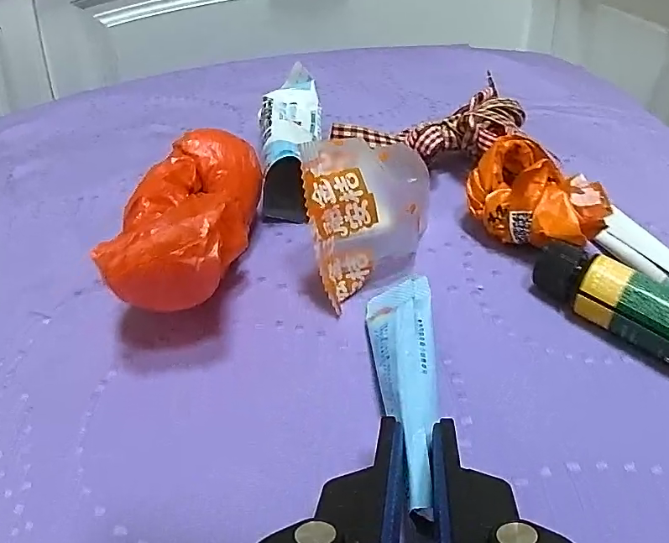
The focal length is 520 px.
> Give me the range from the camera to the point at column 200, row 16.
657 mm
> does the camera sit more than 400 mm from the blue sachet near column 405, row 353
Return a boolean.
False
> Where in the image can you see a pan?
I can't tell, because I don't see any pan.
